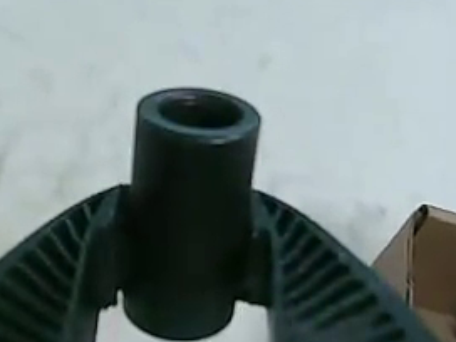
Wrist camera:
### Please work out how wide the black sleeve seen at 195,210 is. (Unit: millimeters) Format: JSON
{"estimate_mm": 21}

